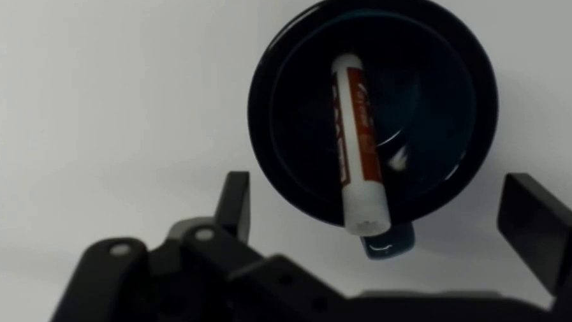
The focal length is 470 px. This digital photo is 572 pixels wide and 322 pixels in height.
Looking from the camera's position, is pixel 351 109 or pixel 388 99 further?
pixel 388 99

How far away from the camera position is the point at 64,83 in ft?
0.93

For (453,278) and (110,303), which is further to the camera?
(453,278)

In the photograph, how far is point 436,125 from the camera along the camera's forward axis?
234 millimetres

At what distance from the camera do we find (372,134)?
21.1 cm

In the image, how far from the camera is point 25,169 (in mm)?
300

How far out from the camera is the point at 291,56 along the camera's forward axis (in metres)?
0.19

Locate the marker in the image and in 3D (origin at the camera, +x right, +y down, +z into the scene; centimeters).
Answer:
[358,141], at (3.2, -0.9, 20.6)

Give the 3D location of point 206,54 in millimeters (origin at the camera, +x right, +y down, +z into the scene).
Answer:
(-48, -64, 276)

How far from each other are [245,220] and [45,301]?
252 mm

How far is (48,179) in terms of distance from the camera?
11.88 inches

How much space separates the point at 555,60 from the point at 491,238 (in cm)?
11.8

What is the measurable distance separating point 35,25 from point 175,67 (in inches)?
3.34

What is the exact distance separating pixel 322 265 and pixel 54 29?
223 millimetres

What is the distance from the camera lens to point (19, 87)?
284 mm

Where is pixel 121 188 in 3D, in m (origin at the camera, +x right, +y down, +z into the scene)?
(-0.106, 0.017, 0.303)

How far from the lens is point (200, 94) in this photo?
0.929 feet

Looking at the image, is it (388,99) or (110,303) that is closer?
(110,303)
